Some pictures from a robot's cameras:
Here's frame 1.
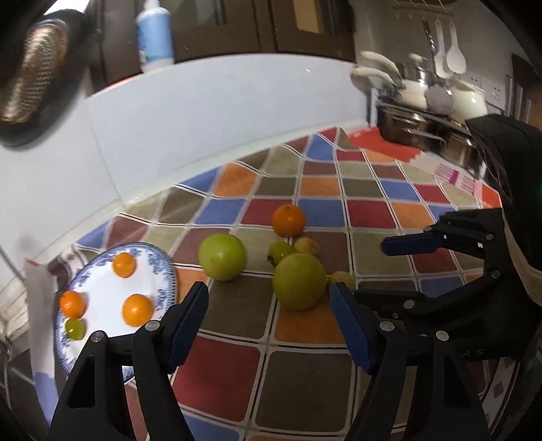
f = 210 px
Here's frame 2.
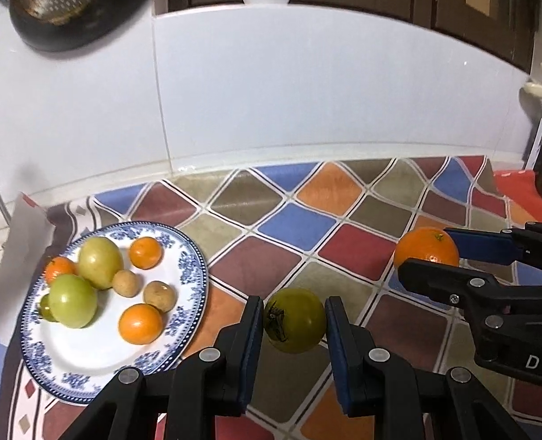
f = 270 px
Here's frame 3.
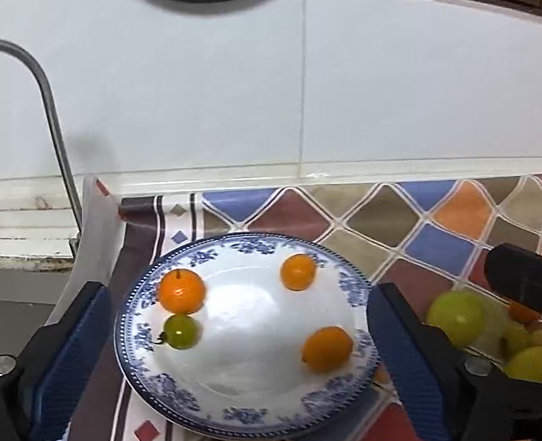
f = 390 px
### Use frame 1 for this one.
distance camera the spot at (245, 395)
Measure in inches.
5.0 inches from the camera.

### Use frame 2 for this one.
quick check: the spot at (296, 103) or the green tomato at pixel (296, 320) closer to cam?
The green tomato at pixel (296, 320) is nearer.

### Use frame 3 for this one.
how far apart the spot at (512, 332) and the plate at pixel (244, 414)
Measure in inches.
It comes to 8.8 inches.

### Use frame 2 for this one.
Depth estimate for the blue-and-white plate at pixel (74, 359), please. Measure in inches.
6.6 inches.

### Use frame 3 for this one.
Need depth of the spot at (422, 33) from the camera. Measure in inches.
The spot at (422, 33) sits about 14.0 inches away.

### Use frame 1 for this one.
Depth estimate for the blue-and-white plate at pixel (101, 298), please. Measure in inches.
Roughly 7.9 inches from the viewpoint.

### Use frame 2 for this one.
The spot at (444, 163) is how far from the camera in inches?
Estimated at 14.3 inches.

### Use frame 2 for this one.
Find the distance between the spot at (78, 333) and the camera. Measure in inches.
The spot at (78, 333) sits about 7.5 inches away.

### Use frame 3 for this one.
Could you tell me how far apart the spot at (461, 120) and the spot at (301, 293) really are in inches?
That's roughly 11.1 inches.

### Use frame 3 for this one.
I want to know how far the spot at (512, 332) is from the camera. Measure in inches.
The depth is 10.8 inches.

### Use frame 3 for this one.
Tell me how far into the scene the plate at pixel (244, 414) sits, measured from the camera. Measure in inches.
9.7 inches, roughly.

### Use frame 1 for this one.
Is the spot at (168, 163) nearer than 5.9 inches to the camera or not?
No.

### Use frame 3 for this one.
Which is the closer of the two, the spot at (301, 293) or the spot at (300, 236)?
The spot at (301, 293) sits closer.

